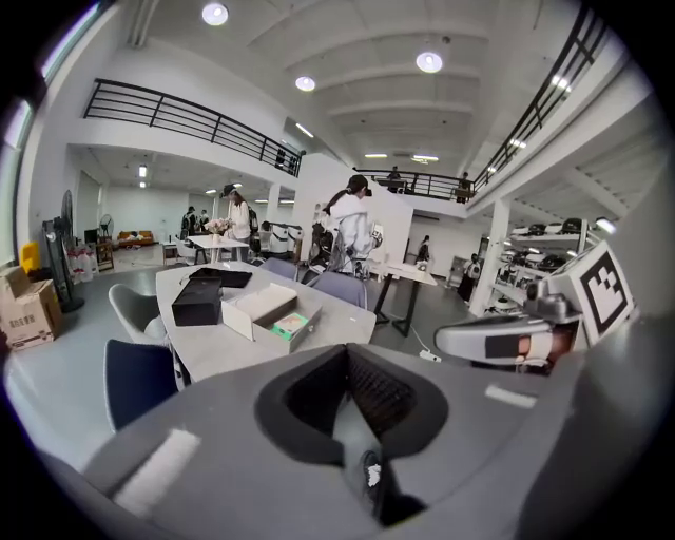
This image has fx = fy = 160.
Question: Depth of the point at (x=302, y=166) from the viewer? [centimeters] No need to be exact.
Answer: 462 cm

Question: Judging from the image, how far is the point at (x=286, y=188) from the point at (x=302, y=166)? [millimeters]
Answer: 915 mm

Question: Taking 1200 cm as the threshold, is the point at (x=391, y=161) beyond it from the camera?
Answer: no

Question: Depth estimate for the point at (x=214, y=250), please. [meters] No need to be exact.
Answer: 1.61 m

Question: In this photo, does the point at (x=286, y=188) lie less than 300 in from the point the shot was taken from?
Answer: yes

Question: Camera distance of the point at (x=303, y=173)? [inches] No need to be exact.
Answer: 181 in

